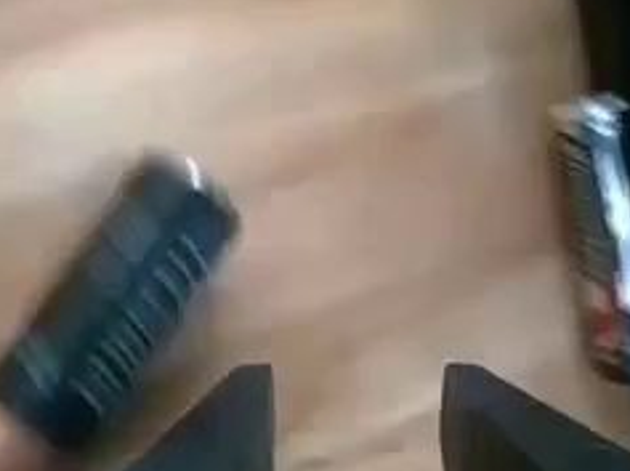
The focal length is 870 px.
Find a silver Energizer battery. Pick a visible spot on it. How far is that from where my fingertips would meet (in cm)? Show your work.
Where the fingertips would meet: pixel (360, 401), depth ≈ 10.9 cm
Silver Energizer battery: pixel (610, 288), depth ≈ 13.2 cm
Ahead = object depth - fingertip depth = 13.2 - 10.9 = 2.3 cm
Right of the fingertips ≈ 4.1 cm
Down from the fingertips ≈ -1.3 cm
Total distance = √(ahead² + right² + down²) = √(2.3² + 4.1² + (-1.3)²) = 4.9 cm
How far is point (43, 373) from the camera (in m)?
0.10
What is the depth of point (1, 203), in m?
0.10
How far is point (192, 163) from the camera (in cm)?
11.0
